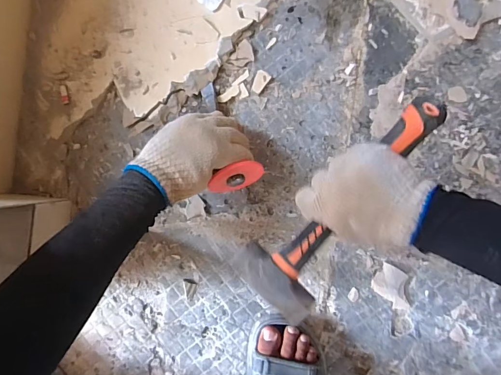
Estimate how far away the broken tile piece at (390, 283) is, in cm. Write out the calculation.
Edges: (371, 280), (410, 306)
True size: about 6.9 cm
Size in the image = sqrt((410 - 371)^2 + (306 - 280)^2) = 47 px
Focal length: about 370 px
Distance from the camera = focal length * true size / size in the image = 370 * 6.9 / 47 = 54.3 cm
